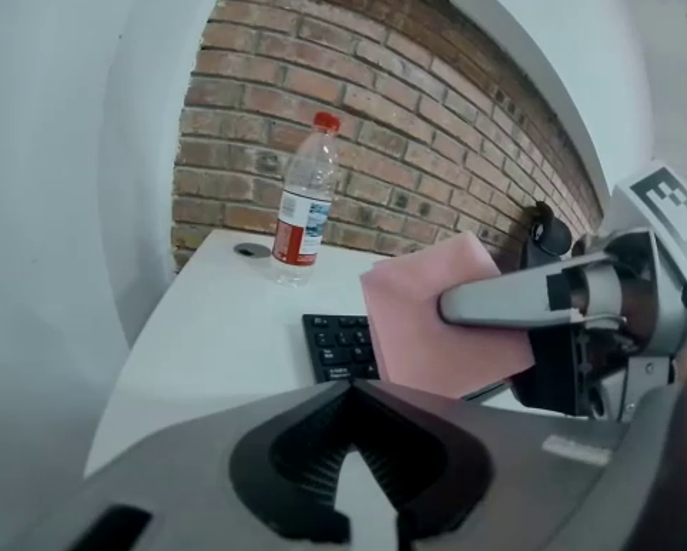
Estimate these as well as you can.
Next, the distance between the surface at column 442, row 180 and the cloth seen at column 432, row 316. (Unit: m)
0.517
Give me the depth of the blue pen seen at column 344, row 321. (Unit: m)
Can't see any blue pen.
